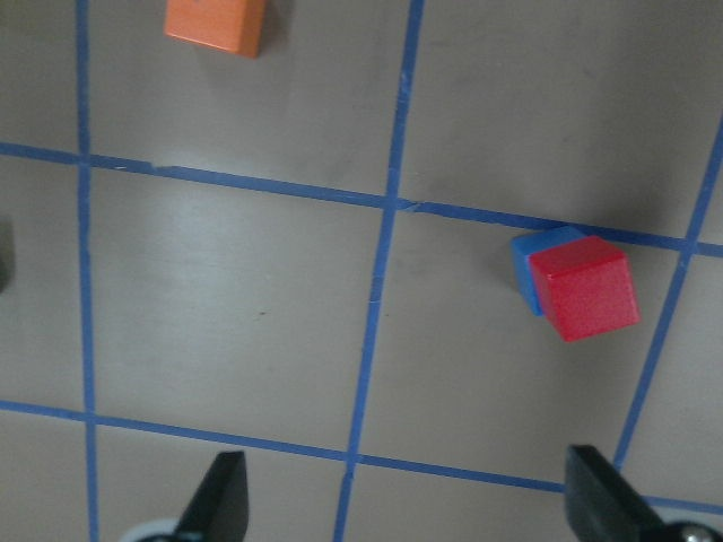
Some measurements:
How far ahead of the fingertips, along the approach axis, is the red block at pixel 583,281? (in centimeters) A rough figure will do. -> roughly 18 cm
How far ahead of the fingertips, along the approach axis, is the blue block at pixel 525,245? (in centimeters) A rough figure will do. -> roughly 24 cm
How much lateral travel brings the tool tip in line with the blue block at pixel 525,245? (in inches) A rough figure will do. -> right: 4 in
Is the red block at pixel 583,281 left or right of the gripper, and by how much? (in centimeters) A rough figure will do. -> right: 13 cm
